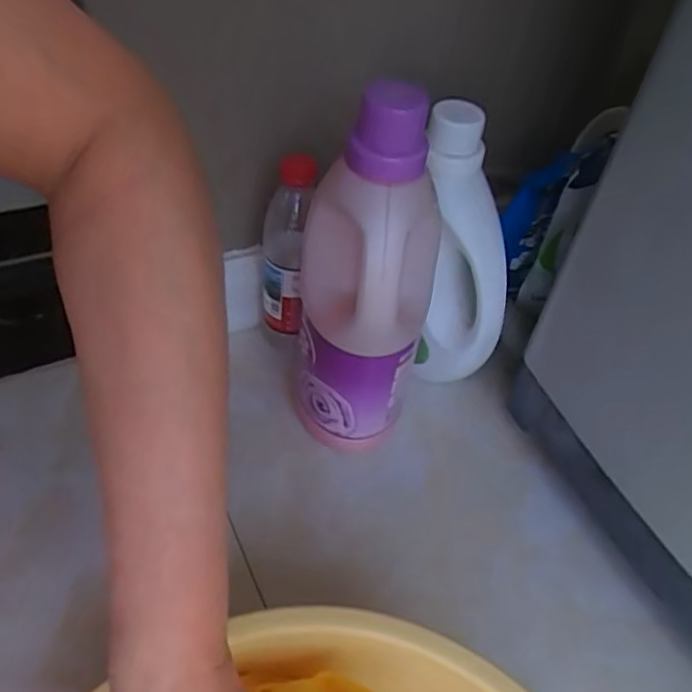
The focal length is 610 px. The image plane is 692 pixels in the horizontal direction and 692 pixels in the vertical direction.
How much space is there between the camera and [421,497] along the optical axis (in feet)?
1.872

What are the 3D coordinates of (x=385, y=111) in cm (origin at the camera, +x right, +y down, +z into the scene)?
(2.5, -15.1, 39.4)

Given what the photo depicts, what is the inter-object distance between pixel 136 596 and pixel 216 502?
0.040 m

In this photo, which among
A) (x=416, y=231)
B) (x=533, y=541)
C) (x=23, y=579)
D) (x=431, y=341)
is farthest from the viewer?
(x=431, y=341)

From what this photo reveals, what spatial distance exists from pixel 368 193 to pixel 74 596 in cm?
37.9

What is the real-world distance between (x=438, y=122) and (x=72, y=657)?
1.613 ft

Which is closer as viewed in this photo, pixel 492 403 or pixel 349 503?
pixel 349 503

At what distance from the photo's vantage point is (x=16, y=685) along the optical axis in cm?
44.1

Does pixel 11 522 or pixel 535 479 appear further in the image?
pixel 535 479

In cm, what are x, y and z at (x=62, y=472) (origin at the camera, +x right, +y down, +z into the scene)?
(-25.2, 11.2, 54.5)

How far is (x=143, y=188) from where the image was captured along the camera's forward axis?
24.2 cm

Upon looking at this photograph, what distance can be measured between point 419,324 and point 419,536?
0.197 m

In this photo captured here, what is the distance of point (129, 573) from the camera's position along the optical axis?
0.679 feet

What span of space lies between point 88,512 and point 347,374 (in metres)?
0.248

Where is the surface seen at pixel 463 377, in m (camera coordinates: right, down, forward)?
(0.126, 0.034, 0.657)

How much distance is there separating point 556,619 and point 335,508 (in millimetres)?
209

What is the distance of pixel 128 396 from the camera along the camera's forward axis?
0.747 feet

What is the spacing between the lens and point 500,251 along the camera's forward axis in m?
0.551

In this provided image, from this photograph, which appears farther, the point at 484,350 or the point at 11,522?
the point at 484,350

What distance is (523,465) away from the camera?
1.977 feet

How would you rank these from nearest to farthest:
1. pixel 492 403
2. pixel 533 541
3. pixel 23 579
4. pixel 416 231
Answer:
pixel 416 231
pixel 23 579
pixel 533 541
pixel 492 403

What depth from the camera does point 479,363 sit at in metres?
0.627

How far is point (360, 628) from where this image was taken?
36.3cm
